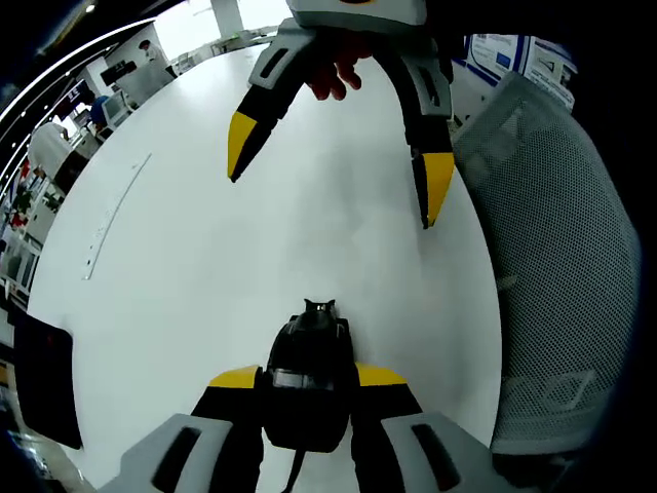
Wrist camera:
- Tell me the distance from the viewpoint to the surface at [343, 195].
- approx. 9.2 in
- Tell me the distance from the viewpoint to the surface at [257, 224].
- approx. 8.9 in
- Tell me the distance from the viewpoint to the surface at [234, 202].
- approx. 9.5 in
